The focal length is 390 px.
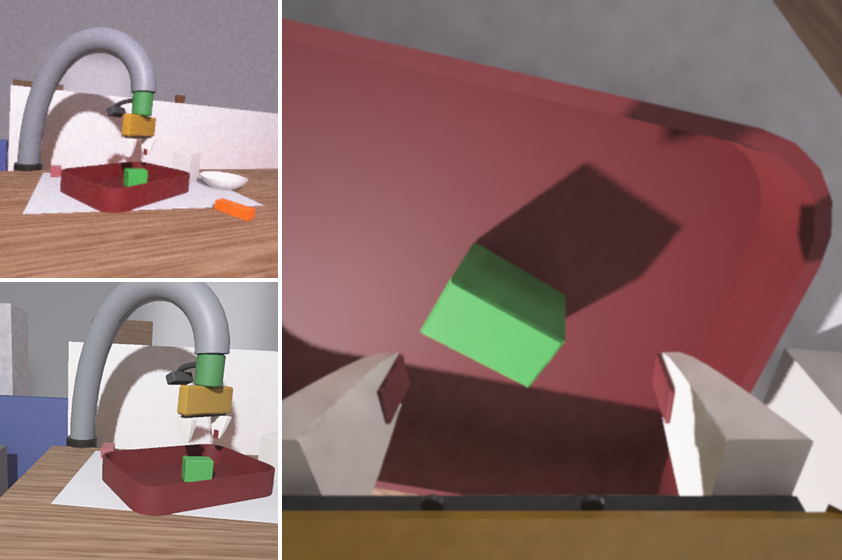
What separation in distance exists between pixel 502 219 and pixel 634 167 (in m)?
0.069

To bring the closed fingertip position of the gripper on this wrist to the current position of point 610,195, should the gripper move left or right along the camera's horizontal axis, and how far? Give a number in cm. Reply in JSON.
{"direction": "right", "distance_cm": 3.5}

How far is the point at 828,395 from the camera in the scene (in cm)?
19.6

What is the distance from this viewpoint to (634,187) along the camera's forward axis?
7.49 inches

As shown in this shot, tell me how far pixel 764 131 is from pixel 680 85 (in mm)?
54

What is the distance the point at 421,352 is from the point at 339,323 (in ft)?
0.161

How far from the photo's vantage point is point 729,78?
172 millimetres

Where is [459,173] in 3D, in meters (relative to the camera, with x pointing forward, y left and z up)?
(0.188, 0.050, 0.052)

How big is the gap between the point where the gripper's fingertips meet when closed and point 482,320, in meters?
0.043

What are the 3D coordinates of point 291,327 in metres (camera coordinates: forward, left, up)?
(0.228, 0.159, -0.028)

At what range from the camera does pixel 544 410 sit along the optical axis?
25.3cm

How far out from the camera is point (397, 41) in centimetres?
16.7

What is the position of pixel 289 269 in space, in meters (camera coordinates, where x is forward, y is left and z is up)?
(0.212, 0.149, 0.005)

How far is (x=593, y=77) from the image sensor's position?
0.567 feet

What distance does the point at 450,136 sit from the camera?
0.181 metres

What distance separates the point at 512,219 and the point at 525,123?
0.151ft

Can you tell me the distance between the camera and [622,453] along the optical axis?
0.267 meters

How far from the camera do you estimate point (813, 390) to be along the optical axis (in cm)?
20.4

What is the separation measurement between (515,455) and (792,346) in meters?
0.182

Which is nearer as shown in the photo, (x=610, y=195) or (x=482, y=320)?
(x=482, y=320)

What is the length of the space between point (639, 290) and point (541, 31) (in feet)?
0.431
